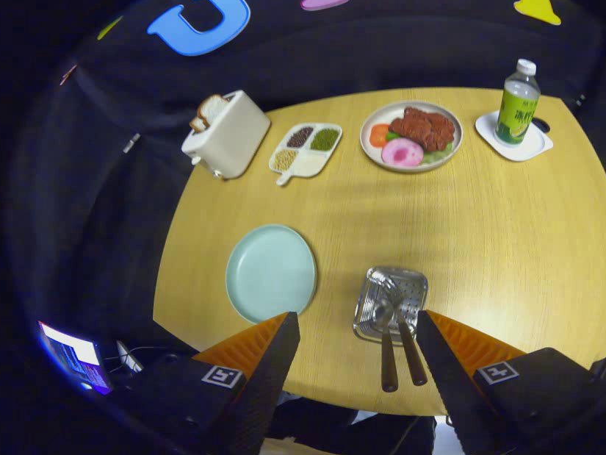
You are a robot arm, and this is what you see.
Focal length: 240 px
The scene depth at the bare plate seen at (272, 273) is 44.5 cm.
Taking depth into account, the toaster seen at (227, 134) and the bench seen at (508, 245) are 63.8 cm apart.
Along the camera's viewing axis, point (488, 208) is 29.6 cm out.
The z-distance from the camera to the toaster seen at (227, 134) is 53.7 cm.
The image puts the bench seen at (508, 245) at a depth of 26.0 cm.
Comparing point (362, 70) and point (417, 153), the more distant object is point (362, 70).
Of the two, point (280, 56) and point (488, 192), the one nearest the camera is point (488, 192).
